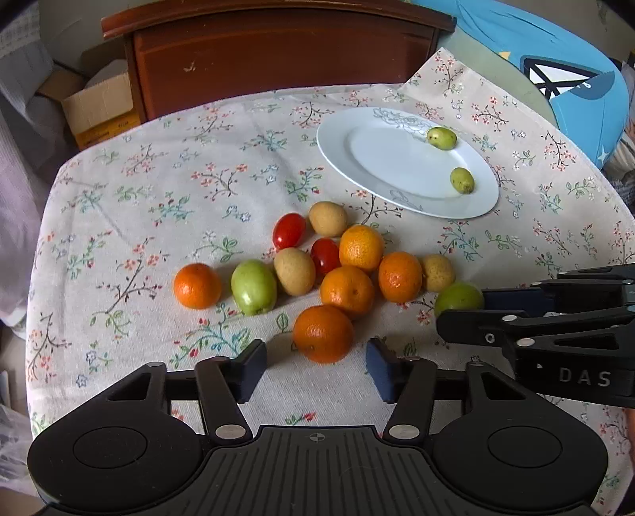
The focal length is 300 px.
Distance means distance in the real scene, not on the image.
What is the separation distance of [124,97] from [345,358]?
48.5cm

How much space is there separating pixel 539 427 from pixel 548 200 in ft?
1.223

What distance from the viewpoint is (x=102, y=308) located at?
0.167m

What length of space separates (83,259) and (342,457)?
0.245 m

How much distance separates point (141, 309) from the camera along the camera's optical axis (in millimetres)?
172

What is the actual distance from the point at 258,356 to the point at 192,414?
0.183ft

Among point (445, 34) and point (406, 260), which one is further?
point (445, 34)

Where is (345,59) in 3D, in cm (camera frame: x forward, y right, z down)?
(33.7, 3.7, -30.4)

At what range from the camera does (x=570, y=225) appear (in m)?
0.276

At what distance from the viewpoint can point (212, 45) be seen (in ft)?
0.829

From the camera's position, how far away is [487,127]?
1.126 ft

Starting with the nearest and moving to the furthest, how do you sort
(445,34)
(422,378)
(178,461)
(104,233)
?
(178,461)
(422,378)
(104,233)
(445,34)

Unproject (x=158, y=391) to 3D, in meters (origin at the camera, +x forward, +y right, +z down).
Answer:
(0.075, -0.048, 0.035)

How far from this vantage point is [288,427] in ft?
0.208

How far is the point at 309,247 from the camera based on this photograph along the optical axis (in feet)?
0.702

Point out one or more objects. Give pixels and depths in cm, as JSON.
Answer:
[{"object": "cardboard box", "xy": [99, 106], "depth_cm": 31.4}]

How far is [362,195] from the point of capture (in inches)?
10.03
